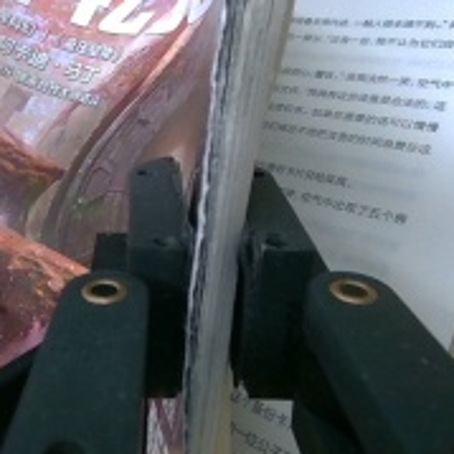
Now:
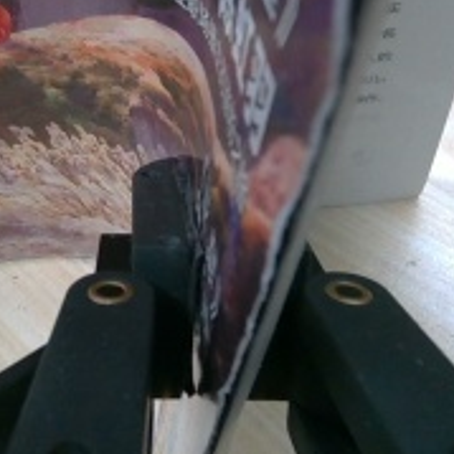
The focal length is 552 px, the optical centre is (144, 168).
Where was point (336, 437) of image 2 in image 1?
on the gripper
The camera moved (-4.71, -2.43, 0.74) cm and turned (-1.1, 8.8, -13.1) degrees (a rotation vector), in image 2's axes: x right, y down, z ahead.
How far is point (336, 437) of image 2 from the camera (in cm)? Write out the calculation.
Match in image 1: it moves with the camera, so can't triangulate
Estimated depth ≈ 6.7 cm
